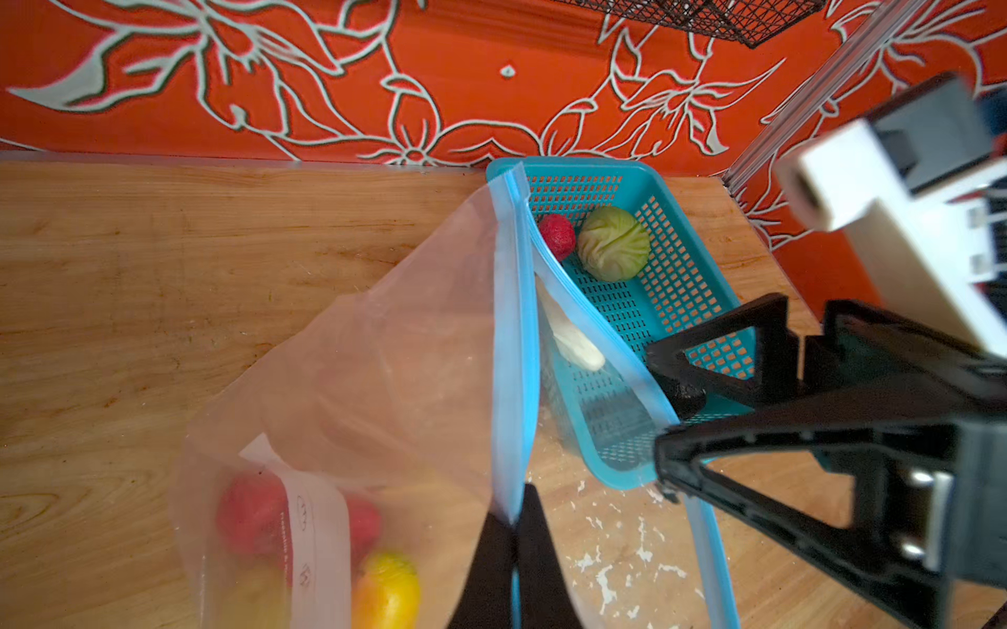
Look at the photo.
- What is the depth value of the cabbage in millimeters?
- 454 mm, roughly.
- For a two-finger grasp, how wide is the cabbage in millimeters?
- Something like 97 mm.
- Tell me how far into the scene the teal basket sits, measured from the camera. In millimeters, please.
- I'd estimate 472 mm.
